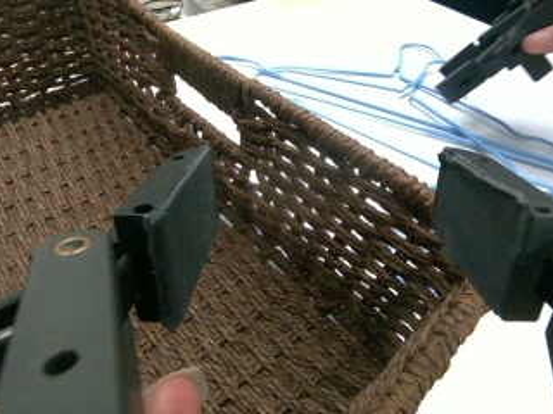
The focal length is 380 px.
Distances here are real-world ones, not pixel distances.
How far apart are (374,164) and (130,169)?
0.702 feet

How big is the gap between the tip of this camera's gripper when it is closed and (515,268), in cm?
5.3

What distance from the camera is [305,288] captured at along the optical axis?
0.238 metres

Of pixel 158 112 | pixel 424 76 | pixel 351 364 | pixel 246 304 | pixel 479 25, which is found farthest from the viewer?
pixel 479 25

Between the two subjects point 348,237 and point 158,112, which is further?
point 158,112

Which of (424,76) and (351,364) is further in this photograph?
(424,76)

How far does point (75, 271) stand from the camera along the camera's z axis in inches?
2.71

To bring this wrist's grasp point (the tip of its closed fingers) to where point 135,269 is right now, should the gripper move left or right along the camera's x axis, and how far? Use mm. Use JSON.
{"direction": "left", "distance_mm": 41}

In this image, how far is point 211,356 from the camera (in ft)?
0.684

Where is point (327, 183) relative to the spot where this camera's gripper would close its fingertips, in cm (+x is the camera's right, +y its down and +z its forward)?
(1.3, -0.7, 7.4)

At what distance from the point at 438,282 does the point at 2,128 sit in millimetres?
355

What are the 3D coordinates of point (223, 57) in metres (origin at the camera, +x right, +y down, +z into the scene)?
(-0.060, -0.172, 0.437)

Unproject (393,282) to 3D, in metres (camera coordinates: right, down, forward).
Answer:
(0.054, 0.035, 0.171)

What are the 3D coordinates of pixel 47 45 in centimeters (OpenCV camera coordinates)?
(-19.5, -13.8, 33.1)

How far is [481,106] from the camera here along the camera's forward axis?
0.403 m

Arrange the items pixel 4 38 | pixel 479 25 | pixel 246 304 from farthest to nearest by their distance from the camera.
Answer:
pixel 479 25, pixel 4 38, pixel 246 304

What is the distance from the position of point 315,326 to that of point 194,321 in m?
0.071

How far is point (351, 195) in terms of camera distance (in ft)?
0.560

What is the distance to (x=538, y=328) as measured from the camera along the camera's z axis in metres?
0.229

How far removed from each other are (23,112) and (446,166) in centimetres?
36.2

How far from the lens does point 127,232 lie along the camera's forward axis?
79 millimetres

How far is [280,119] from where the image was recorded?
0.188 m

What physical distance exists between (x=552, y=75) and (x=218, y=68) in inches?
18.60

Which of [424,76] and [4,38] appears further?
[424,76]

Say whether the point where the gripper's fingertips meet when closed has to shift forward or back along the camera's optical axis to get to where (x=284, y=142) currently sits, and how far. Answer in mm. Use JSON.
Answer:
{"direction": "forward", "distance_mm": 86}

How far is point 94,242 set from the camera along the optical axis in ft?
0.252

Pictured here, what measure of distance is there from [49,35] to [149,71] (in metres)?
0.124
